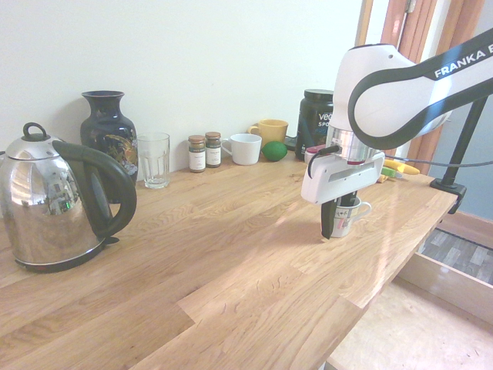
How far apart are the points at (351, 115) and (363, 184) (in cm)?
22.8
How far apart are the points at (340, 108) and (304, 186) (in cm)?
14.2
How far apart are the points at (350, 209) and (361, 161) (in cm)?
11.8
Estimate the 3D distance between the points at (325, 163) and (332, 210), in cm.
11.5
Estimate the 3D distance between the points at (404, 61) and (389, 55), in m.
0.023
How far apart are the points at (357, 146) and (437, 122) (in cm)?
11.9
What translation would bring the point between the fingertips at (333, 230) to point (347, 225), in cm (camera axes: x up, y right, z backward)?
0.9, 2.8, -0.3
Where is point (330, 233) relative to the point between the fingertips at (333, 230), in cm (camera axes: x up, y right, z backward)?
-0.2, -1.6, 2.7
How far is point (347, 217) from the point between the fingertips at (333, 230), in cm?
3.7
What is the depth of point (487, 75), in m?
0.302
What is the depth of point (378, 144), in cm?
39.1
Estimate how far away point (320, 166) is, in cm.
49.4
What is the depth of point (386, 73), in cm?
36.3
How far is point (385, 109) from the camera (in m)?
0.360
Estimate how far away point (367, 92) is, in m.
0.373
